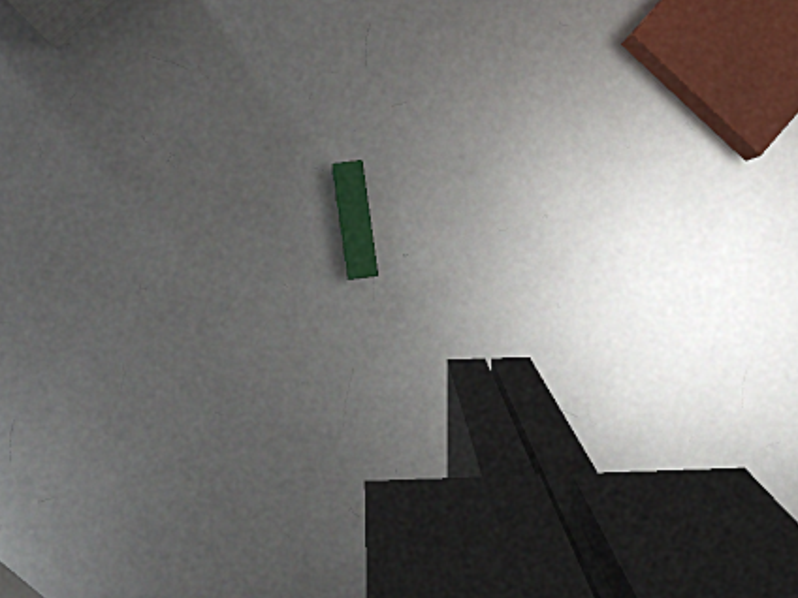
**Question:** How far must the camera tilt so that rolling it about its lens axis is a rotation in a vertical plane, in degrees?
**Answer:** 85

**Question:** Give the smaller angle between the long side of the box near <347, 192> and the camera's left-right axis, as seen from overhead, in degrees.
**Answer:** 82

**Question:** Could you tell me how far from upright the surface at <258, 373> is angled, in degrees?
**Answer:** 90

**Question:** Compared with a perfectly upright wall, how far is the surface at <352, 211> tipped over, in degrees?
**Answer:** 90

